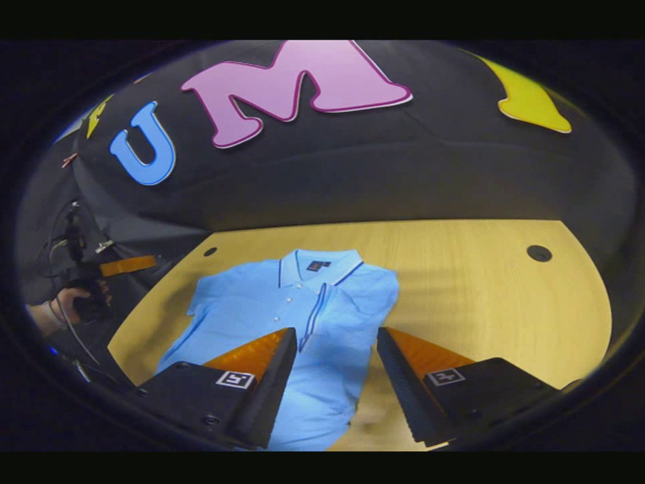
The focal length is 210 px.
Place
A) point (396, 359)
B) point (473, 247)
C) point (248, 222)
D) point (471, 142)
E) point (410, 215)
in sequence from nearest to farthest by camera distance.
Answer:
point (396, 359), point (471, 142), point (473, 247), point (410, 215), point (248, 222)

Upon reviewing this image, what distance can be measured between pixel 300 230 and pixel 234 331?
35.8 cm

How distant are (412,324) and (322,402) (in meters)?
0.180

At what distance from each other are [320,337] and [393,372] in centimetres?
20.3

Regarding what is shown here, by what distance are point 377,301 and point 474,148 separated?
36.6cm

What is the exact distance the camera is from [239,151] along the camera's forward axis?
1.216 feet

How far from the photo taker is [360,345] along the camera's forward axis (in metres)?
0.243

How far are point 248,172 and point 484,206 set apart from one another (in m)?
0.561

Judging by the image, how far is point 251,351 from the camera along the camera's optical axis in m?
0.098

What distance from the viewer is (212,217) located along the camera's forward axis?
1.980 ft

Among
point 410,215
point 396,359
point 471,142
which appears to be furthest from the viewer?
point 410,215

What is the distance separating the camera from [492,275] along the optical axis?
0.856 feet

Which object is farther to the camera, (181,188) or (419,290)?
(181,188)

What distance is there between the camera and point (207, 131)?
0.319 m

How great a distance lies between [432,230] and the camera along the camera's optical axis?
1.389 ft

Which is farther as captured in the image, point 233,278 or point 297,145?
point 233,278

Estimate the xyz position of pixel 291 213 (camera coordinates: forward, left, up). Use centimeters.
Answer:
(55.3, 8.4, 9.0)

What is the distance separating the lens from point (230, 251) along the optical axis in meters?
0.601

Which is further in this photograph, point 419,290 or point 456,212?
point 456,212

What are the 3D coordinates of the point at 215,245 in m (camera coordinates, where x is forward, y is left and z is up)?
(0.676, 0.397, -0.005)

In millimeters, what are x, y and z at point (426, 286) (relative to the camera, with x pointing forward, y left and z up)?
(300, -174, -82)

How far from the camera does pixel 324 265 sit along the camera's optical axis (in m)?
0.410

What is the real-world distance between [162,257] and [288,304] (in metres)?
0.711
